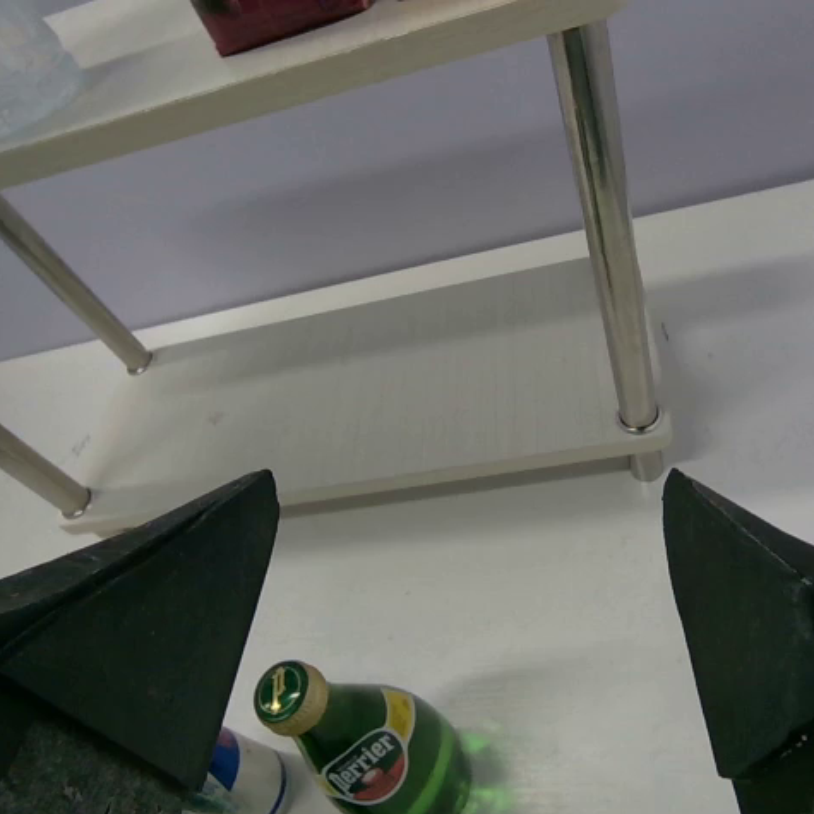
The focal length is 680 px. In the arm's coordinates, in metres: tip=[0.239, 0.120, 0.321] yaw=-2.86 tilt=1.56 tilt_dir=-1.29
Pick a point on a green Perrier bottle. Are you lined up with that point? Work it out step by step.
Green Perrier bottle: pixel (386, 754)
Going straight down, the gripper lands at: (641, 775)
Error right in the image ≈ -0.106 m
Error up in the image ≈ -0.008 m, ignoring height (the point only appears above the landing spot because of the viewpoint)
Image right, in the arm's axes = (cos(yaw), sin(yaw)) = (cos(-2.86), sin(-2.86)) = (-0.961, -0.278)
Image up, in the arm's axes = (-sin(yaw), cos(yaw)) = (0.278, -0.961)
Move = error right * image right + error up * image up = -0.106 * (-0.961, -0.278) + (-0.008) * (0.278, -0.961) = (0.100, 0.037) m
Target = tip + move = (0.239, 0.120) + (0.100, 0.037) = (0.339, 0.157) m
Length of the move = sqrt(0.100^2 + 0.037^2) = 0.107 m
Lined up (within 0.02 m)? 0.107 >= 0.02, so no
